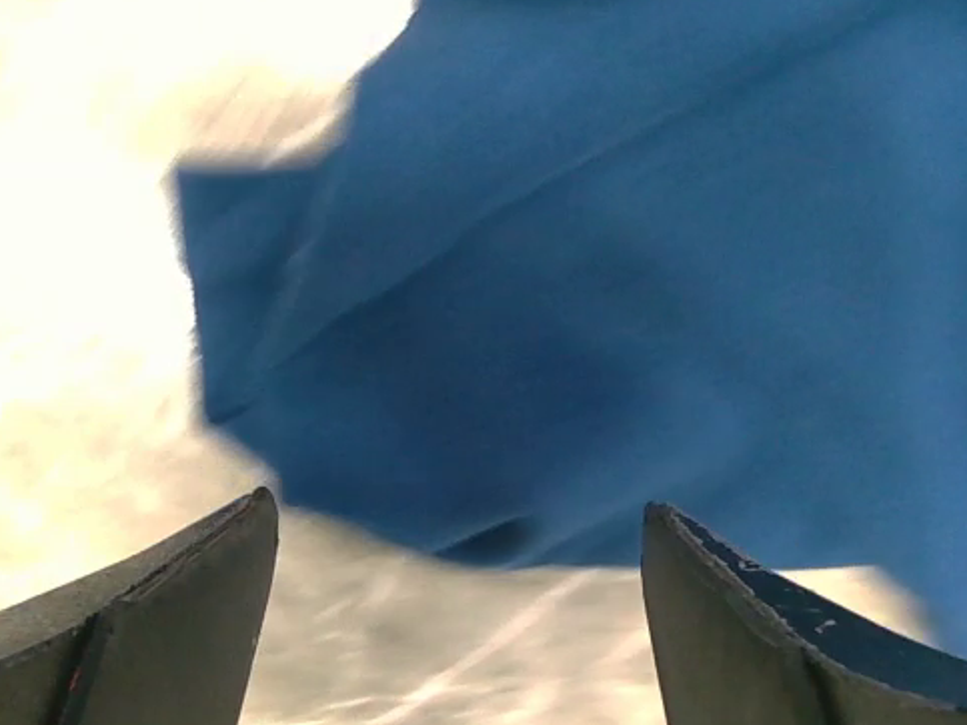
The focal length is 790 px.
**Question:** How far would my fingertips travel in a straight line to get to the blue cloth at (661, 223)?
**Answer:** Roughly 84 millimetres.

